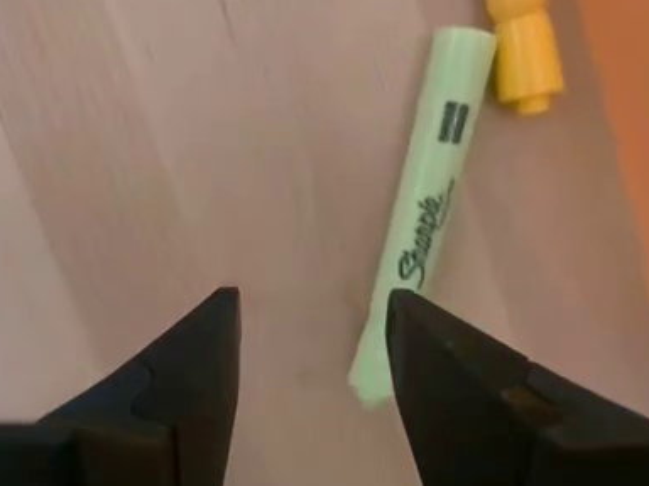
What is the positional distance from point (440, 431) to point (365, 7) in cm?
13.6

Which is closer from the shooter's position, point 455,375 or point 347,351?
point 455,375

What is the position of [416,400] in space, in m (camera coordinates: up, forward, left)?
(-0.026, 0.093, -0.015)

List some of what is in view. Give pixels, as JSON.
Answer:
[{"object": "pale green highlighter", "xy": [418, 282]}]

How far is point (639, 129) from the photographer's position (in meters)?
0.187

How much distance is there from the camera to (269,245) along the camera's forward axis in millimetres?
186

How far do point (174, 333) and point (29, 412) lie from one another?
14.7 cm

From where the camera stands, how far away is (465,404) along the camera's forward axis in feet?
0.249

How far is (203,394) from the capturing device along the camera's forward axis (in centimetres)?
7.0

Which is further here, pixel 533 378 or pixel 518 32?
pixel 518 32

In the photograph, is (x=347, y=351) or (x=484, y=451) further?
(x=347, y=351)

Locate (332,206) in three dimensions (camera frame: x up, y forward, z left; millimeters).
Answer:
(12, 185, -2)

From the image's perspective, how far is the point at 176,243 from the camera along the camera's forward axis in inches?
7.25

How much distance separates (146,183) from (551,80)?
0.425 ft

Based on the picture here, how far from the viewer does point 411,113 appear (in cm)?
18.1

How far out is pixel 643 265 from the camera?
195 mm

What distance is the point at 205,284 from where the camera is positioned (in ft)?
0.614

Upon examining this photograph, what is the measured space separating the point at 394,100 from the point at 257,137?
0.046 metres
